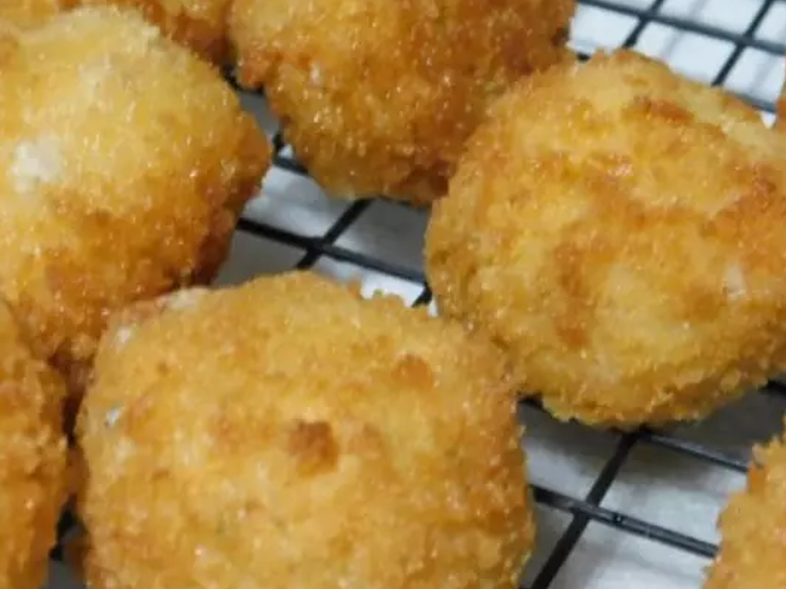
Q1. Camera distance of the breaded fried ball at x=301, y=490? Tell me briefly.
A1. Estimated at 9.7 inches.

